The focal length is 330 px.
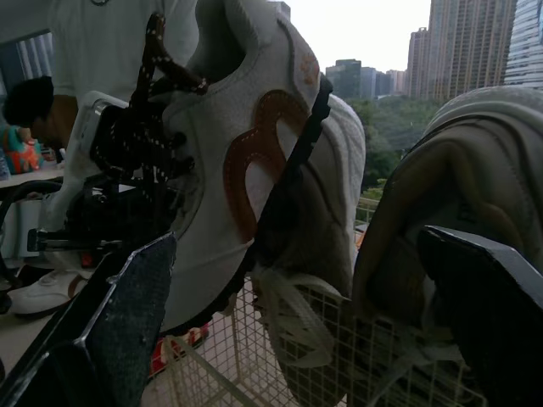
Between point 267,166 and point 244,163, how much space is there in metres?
0.014

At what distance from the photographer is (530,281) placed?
0.066 meters

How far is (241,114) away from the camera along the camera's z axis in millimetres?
149

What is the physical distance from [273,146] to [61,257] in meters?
0.152

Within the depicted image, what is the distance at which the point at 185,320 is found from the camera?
6.73 inches

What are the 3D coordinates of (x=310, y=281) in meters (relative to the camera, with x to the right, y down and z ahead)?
(0.027, 0.051, 0.224)

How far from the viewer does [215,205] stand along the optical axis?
157 mm

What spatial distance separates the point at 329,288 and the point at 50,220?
0.592ft

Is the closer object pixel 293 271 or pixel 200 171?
pixel 200 171

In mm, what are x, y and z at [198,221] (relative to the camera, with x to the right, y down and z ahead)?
(-34, 8, 159)

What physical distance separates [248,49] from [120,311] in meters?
0.121

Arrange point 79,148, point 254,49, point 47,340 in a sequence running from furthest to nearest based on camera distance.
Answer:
1. point 79,148
2. point 254,49
3. point 47,340

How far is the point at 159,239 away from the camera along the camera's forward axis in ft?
0.299

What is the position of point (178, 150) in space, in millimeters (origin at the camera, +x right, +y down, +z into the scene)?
(-43, -26, 156)

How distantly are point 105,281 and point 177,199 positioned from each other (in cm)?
9.5

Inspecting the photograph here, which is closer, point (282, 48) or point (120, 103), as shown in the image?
point (282, 48)

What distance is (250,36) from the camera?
14.3 centimetres

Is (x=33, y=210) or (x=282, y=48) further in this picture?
(x=33, y=210)

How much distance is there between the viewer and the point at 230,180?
0.154 meters

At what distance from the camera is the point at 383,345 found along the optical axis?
193 millimetres

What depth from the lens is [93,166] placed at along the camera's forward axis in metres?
0.215

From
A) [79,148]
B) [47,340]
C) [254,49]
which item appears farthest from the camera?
[79,148]

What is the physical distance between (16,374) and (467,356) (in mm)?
93
